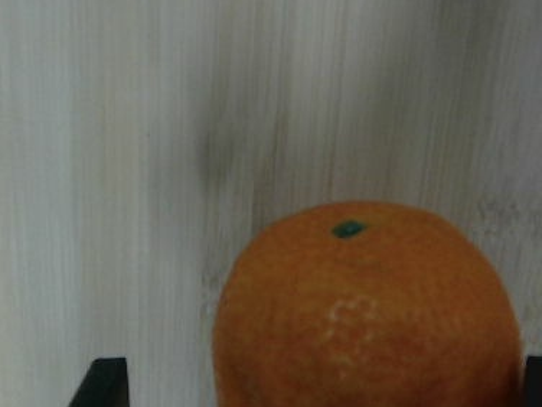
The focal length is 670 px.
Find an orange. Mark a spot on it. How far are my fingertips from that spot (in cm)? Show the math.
Where the fingertips would meet: pixel (320, 376), depth ≈ 16.0 cm
Orange: pixel (369, 342), depth ≈ 12.9 cm
Ahead = object depth - fingertip depth = 12.9 - 16.0 = -3.1 cm
Right of the fingertips ≈ 0.7 cm
Down from the fingertips ≈ -1.8 cm
Straight-line distance = √(ahead² + right² + down²) = √((-3.1)² + 0.7² + (-1.8)²) = 3.7 cm
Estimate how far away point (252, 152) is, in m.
0.169
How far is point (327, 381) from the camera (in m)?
0.129
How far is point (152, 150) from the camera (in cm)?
17.0
